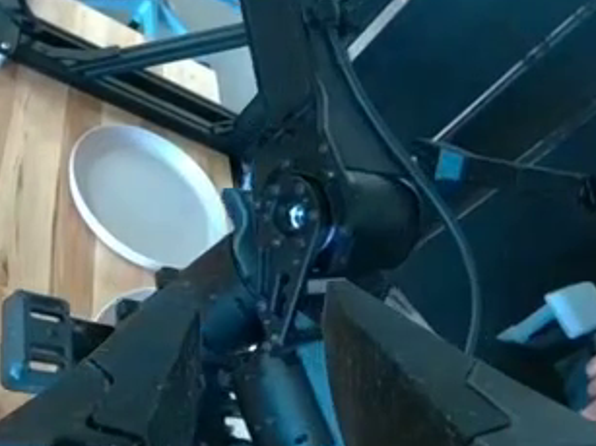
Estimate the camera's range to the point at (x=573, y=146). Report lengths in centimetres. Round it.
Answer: Roughly 171 centimetres.
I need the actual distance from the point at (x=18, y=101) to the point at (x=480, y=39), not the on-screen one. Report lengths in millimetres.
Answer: Straight line: 1461 millimetres.
